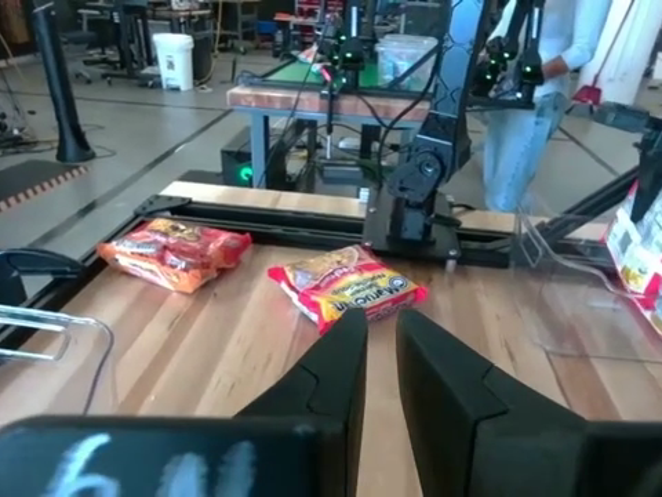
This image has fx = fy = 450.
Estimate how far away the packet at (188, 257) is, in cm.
52.0
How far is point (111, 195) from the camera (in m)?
2.84
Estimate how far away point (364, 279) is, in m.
0.49
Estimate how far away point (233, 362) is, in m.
0.41
